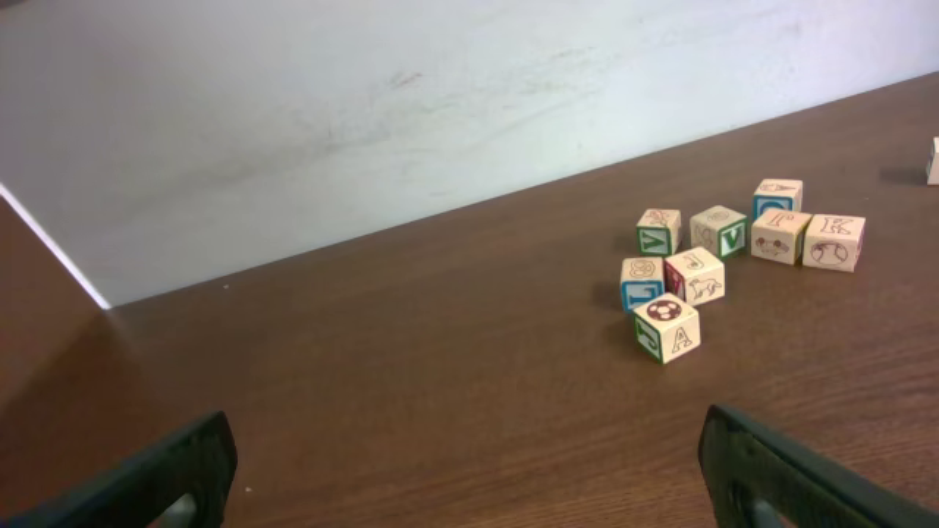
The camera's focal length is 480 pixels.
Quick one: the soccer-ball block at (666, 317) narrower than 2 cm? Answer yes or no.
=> No.
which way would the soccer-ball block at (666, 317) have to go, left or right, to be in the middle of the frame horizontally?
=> left
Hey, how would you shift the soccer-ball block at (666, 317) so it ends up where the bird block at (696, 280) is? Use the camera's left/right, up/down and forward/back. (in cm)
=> right: 3.4, up: 2.3 and forward: 3.2
